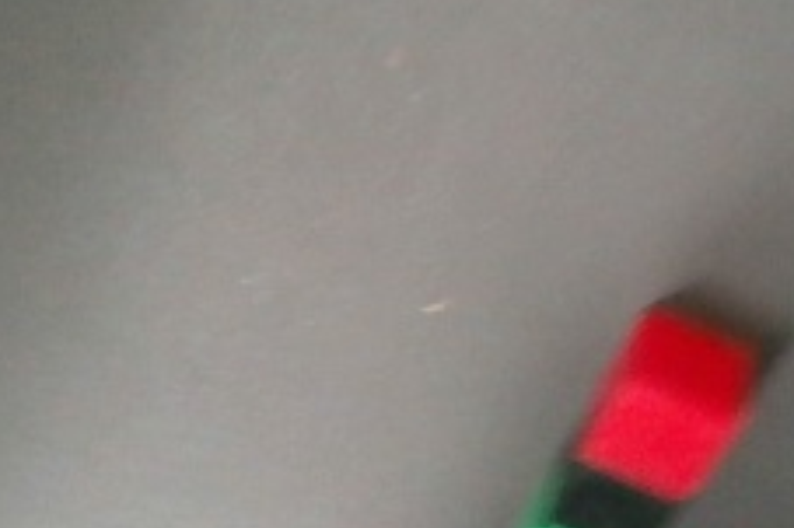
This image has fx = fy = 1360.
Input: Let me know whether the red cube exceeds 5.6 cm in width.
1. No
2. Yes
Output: 1.
